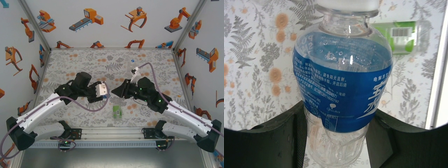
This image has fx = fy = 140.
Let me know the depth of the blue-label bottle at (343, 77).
2.5 in.
